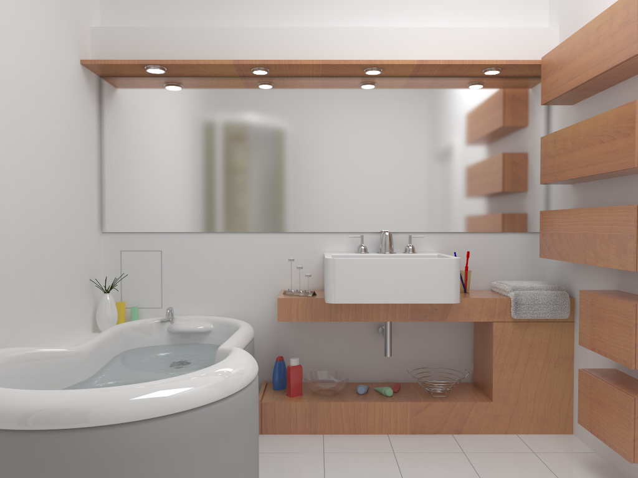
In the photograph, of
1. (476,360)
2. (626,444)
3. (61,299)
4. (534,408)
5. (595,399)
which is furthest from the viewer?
(476,360)

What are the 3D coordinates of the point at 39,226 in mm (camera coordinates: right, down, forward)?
(-1246, -54, 2464)

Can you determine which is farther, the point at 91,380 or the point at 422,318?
the point at 422,318

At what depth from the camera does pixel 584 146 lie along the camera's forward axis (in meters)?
2.40

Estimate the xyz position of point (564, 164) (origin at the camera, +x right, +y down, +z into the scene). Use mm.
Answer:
(1151, -352, 2588)

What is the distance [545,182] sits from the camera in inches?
110

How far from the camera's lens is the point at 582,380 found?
7.93ft

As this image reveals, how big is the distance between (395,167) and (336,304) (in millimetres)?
890

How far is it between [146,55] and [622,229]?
2483 mm

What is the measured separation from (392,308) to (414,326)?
17.0 inches

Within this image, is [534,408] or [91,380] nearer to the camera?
[91,380]

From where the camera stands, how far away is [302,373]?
296 cm

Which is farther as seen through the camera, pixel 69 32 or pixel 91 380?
pixel 69 32

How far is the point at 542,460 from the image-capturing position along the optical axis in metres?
2.54

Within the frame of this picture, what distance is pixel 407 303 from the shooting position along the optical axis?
265 centimetres

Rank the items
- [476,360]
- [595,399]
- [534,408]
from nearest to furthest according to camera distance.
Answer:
[595,399] < [534,408] < [476,360]

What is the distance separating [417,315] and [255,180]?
3.89 feet

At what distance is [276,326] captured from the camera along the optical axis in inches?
126

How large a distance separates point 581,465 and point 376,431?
0.96m

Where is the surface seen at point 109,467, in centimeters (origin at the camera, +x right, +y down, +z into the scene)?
(-52, 57, 138)

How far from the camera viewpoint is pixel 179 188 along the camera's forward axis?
3167 mm

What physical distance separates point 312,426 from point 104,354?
109 centimetres

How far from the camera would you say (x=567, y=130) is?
255cm
